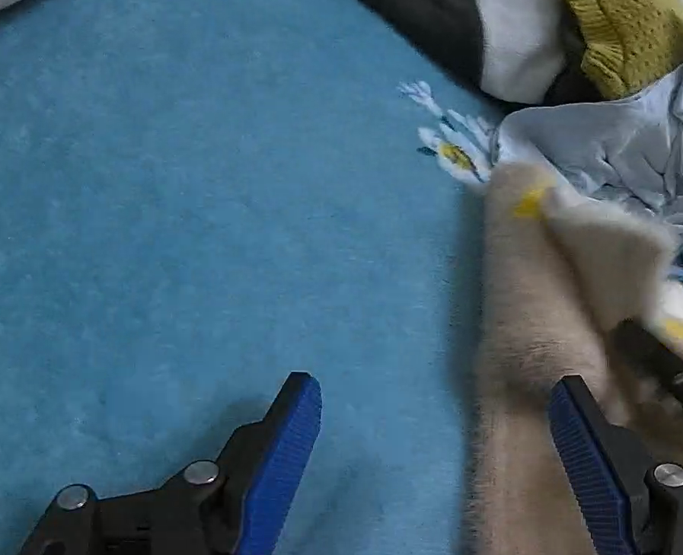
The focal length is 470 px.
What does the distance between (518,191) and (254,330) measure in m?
0.15

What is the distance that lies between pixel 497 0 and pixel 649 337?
26.7 centimetres

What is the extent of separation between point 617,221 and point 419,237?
90 millimetres

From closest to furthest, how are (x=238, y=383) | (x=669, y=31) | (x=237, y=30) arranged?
(x=238, y=383) → (x=237, y=30) → (x=669, y=31)

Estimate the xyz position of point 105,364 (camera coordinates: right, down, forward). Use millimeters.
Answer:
(-66, 24, 117)

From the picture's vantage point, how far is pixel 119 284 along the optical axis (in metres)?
0.13

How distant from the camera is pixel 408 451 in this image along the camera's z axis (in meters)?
0.15

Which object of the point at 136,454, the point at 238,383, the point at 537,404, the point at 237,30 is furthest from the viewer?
the point at 237,30

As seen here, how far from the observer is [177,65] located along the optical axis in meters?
0.18

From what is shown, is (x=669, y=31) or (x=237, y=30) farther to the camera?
(x=669, y=31)

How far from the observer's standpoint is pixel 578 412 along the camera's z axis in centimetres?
9.1

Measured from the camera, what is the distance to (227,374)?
135 millimetres

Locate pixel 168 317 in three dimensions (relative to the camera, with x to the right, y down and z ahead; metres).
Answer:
(-0.052, 0.012, 0.134)

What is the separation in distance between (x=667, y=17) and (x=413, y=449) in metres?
0.35

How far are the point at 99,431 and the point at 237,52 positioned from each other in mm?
173

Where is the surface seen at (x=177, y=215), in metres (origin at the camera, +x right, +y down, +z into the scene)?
(-0.056, -0.020, 0.150)

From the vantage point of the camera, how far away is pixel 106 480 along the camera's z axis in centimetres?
10.3

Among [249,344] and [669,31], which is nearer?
[249,344]

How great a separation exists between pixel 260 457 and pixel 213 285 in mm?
72

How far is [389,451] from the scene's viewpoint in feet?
0.50

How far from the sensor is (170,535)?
0.07 metres

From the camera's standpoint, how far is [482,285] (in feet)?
0.73

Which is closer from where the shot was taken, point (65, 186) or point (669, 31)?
point (65, 186)
